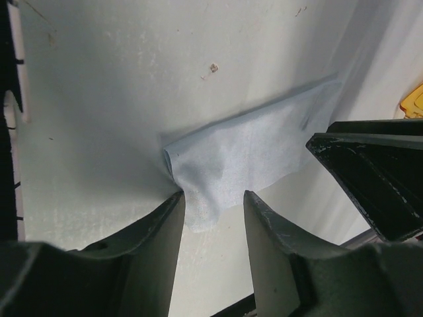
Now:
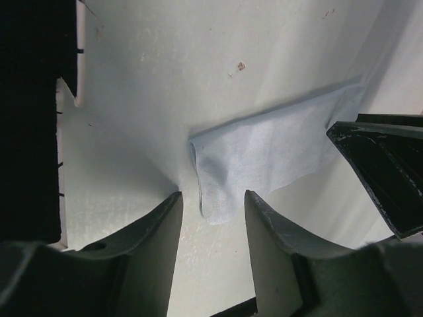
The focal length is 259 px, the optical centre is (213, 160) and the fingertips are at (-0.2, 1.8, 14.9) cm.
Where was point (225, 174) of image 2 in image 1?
[204, 180]
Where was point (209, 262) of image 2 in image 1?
[195, 269]
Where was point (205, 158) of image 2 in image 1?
[181, 165]
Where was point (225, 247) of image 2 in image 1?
[210, 253]
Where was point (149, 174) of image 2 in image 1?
[122, 186]
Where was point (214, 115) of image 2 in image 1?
[188, 121]
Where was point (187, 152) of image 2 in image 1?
[162, 161]
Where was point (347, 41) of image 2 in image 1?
[322, 39]
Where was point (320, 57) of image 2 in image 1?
[295, 55]
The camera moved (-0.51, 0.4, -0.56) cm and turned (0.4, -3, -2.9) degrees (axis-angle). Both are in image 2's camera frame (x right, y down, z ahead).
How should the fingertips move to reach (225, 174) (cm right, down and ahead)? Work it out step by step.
In image 1: (204, 180)
Lens distortion: small
With the camera's turn undone = (204, 180) rotated by (-0.4, 3, 2.9) degrees = (217, 182)
Shift in x = 217 − 225 = -8 px, too small to triangulate
Depth ≈ 16.1 cm
Right of the camera = (x − centre x) × depth / focal length = (225 − 213) × 16.1 / 259 = 0.7 cm
Down from the camera = (y − centre y) × depth / focal length = (174 − 160) × 16.1 / 259 = 0.9 cm
From the fingertips = (right, down, depth) − fingertips = (0.7, 0.9, 16.1) − (-0.2, 1.8, 14.9) = (0.9, -0.9, 1.2) cm
Is that point where the fingertips would close? maybe
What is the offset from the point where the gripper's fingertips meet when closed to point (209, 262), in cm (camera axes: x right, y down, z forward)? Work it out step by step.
In image 1: (195, 269)
Lens distortion: small
With the camera's turn undone = (195, 269) rotated by (-0.4, 3, 2.9) degrees = (203, 270)
Shift in y = 270 − 262 = 8 px, too small to triangulate
Depth ≈ 20.8 cm
Right of the camera = (x − centre x) × depth / focal length = (209 − 213) × 20.8 / 259 = -0.3 cm
Down from the camera = (y − centre y) × depth / focal length = (262 − 160) × 20.8 / 259 = 8.2 cm
From the fingertips = (right, down, depth) − fingertips = (-0.3, 8.2, 20.8) − (-0.2, 1.8, 14.9) = (-0.1, 6.4, 5.9) cm
Is that point where the fingertips would close? no
